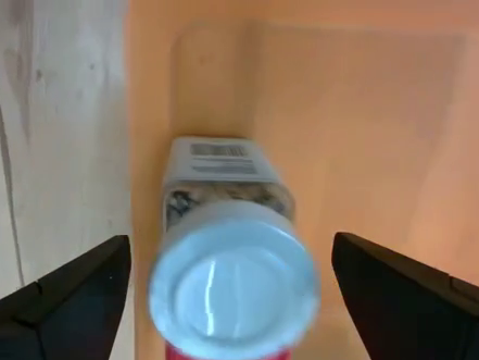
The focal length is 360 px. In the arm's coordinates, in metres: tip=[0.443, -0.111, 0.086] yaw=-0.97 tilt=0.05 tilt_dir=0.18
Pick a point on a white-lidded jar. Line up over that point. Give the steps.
White-lidded jar: pixel (234, 284)
Going straight down, the gripper lands at: (241, 253)
Error right in the picture ≈ -0.004 m
Error up in the picture ≈ 0.001 m
Picture right, in the arm's axes = (cos(yaw), sin(yaw)) = (cos(-0.97), sin(-0.97)) = (0.565, -0.825)
Picture up, in the arm's axes = (-sin(yaw), cos(yaw)) = (0.825, 0.565)
Move = error right × picture right + error up × picture up = -0.004 × (0.565, -0.825) + 0.001 × (0.825, 0.565) = (-0.001, 0.004) m
Target = tip + move = (0.443, -0.111) + (-0.001, 0.004) = (0.442, -0.107) m
Length of the move = √((-0.001)² + 0.004²) = 0.004 m
Lined up before the move (within 0.02 m)? 0.004 < 0.02, so yes
